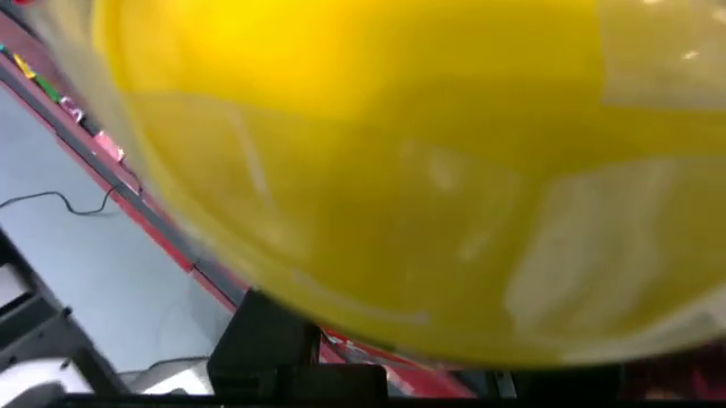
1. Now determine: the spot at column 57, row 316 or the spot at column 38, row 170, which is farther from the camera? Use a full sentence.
Comparing how far the spot at column 57, row 316 and the spot at column 38, row 170 are from the camera, the farther is the spot at column 38, row 170.
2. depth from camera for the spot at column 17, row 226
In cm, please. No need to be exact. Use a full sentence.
From the viewpoint of this photo, the spot at column 17, row 226 is 134 cm away.
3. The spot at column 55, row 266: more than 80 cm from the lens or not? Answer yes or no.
yes
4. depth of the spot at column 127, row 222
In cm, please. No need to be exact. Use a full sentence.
The depth of the spot at column 127, row 222 is 133 cm.
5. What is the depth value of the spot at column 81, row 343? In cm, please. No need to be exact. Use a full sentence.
The spot at column 81, row 343 appears at a camera distance of 43 cm.
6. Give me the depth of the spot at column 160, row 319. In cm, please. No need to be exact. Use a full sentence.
The range from the camera to the spot at column 160, row 319 is 116 cm.
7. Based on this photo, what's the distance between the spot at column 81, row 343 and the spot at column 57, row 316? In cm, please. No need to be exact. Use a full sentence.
The spot at column 81, row 343 and the spot at column 57, row 316 sit about 4 cm from each other.
